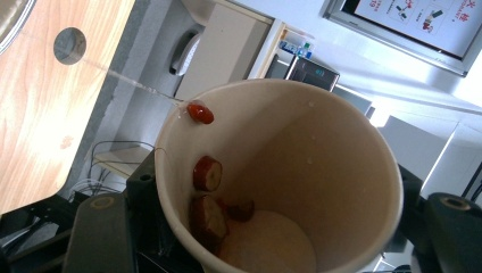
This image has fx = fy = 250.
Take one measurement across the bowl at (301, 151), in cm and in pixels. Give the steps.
Real size: about 7.0 cm
Edges: (156, 175), (399, 175)
Size in the image = 399 - 156 = 243 px
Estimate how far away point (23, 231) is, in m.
1.20
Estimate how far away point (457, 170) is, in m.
2.06
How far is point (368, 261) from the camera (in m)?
0.06
